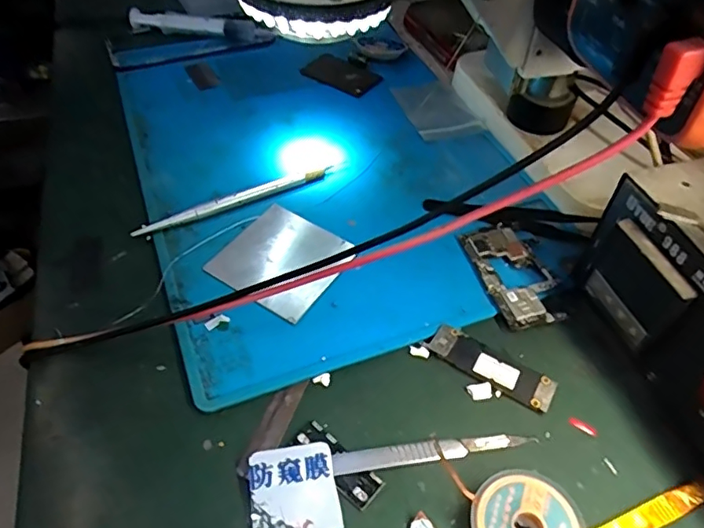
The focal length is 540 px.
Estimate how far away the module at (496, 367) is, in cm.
27.8
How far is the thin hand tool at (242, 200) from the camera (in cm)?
34.3
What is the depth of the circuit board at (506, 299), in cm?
31.5
